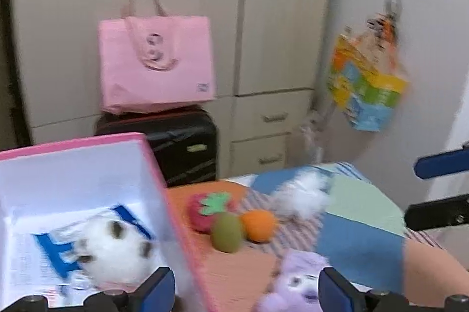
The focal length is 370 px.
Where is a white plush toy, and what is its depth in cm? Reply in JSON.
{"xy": [302, 197], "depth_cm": 48.3}
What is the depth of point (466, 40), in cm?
74.2
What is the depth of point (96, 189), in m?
0.462
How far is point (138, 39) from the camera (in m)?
0.934
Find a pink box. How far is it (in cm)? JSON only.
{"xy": [42, 188], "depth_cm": 42.9}
